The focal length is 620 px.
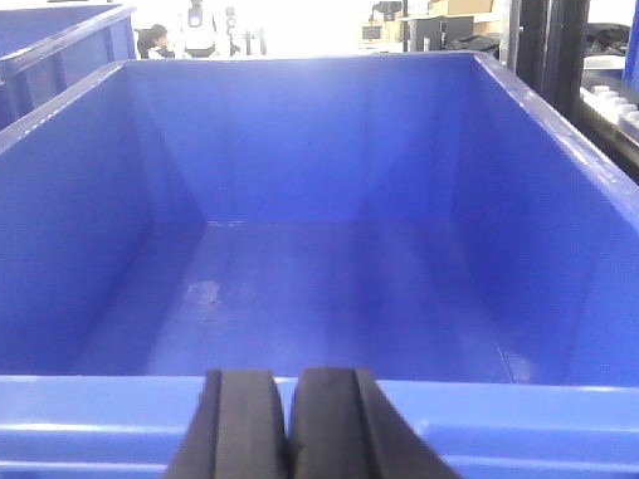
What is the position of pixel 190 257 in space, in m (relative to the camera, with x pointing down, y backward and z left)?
(0.017, -0.588, 0.123)

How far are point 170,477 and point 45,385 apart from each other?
0.376 feet

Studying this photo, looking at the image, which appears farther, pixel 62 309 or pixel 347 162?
pixel 347 162

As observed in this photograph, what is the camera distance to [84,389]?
0.175 m

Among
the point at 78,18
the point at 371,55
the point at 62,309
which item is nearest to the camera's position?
the point at 62,309

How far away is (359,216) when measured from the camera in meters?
0.650

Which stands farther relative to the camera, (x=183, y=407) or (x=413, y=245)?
(x=413, y=245)

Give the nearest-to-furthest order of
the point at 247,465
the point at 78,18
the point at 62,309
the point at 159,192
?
the point at 247,465 < the point at 62,309 < the point at 159,192 < the point at 78,18

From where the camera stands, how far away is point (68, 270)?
448 mm

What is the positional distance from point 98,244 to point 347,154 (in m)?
0.257

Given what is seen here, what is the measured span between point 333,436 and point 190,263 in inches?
19.51

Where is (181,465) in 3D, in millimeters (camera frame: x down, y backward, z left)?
(31, -84, 19)

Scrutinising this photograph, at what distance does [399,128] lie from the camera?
61.2 centimetres

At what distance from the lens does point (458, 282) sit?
1.770ft

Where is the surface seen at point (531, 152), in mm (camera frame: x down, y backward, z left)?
(-56, -413, -137)

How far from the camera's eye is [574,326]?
0.332 meters

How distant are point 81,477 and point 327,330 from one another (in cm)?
31.7

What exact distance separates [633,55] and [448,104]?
634mm

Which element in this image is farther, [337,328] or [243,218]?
[243,218]

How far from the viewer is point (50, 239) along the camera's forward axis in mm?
422

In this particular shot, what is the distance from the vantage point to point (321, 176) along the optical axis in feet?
2.075

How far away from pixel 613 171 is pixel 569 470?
20.2 centimetres

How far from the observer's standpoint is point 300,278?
550 mm
